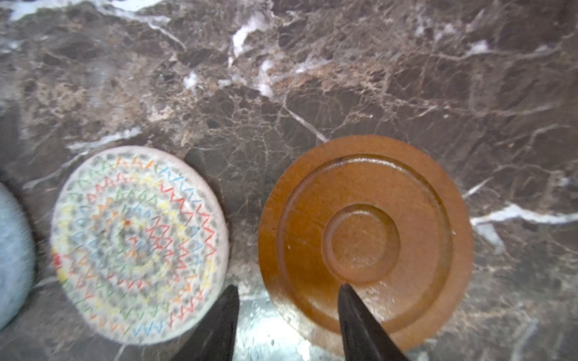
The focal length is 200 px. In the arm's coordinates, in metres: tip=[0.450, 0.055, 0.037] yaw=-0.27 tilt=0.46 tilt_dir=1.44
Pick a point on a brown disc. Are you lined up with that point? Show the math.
Brown disc: at (366, 221)
Going straight down, the gripper lands at: (286, 281)
Gap right in the image ≈ 0.042 m
Gap up in the image ≈ 0.030 m
Image right, in the arm's axes = (cos(yaw), sin(yaw)) = (cos(-0.27), sin(-0.27)) = (0.964, -0.267)
Image up, in the arm's axes = (-sin(yaw), cos(yaw)) = (0.267, 0.964)
Move = gap right × image right + gap up × image up = 0.042 × (0.964, -0.267) + 0.030 × (0.267, 0.964) = (0.048, 0.018) m
Goal = tip + move = (0.450, 0.055) + (0.048, 0.018) = (0.498, 0.073) m
Length of the move = √(0.048² + 0.018²) = 0.051 m
Lined up (within 0.02 m)? 0.051 ≥ 0.02, so no
